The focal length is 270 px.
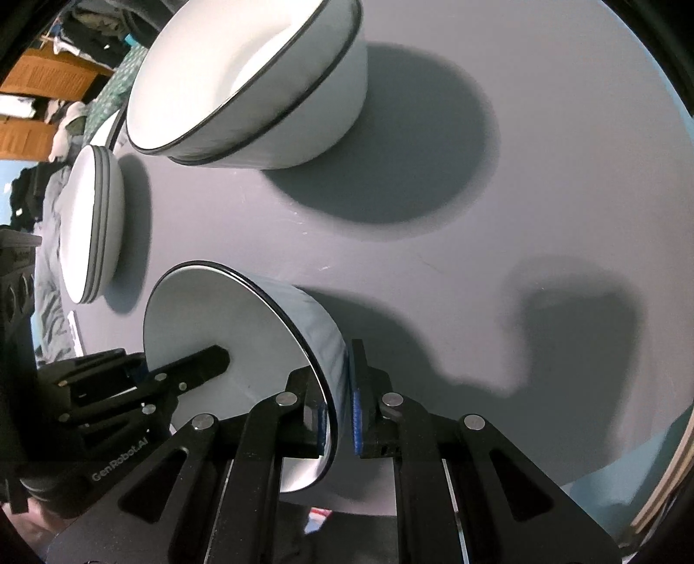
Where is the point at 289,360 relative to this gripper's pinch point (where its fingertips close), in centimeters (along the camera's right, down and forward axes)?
(-2.7, 0.6, 1.0)

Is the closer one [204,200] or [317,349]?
[317,349]

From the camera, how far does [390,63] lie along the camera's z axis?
4.39 inches

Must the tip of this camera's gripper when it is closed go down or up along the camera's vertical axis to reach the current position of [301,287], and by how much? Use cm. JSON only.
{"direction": "up", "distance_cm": 3.3}

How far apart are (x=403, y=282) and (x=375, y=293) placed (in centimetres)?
1.4

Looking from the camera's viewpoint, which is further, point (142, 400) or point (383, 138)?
point (383, 138)

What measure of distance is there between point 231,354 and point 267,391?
0.031 m

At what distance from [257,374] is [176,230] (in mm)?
123

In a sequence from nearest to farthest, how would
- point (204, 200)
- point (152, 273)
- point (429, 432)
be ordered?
point (429, 432) → point (204, 200) → point (152, 273)

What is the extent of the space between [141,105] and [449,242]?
17.8 centimetres

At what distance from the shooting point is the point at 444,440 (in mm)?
64

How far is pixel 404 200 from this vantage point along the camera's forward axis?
120 millimetres

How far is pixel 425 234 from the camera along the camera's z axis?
0.387 ft

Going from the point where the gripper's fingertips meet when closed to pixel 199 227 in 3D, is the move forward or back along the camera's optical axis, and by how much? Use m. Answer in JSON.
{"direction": "forward", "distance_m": 0.037}

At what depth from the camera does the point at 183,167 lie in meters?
0.169

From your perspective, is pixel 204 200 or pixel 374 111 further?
pixel 204 200

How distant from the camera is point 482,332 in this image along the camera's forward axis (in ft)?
0.368

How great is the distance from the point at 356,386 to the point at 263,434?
38mm

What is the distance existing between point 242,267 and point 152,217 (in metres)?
0.117

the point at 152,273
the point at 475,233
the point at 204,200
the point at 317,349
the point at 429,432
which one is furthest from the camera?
the point at 152,273

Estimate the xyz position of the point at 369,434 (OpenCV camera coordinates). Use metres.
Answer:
(0.010, 0.044, 0.068)

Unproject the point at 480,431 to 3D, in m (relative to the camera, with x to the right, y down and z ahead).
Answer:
(0.042, 0.044, 0.061)

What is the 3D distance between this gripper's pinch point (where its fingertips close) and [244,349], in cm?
5.6

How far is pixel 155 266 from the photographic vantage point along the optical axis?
7.47 inches

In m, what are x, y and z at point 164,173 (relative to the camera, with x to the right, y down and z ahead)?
(-0.145, -0.090, 0.179)

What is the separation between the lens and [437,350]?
0.121m

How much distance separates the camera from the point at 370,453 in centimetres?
6.5
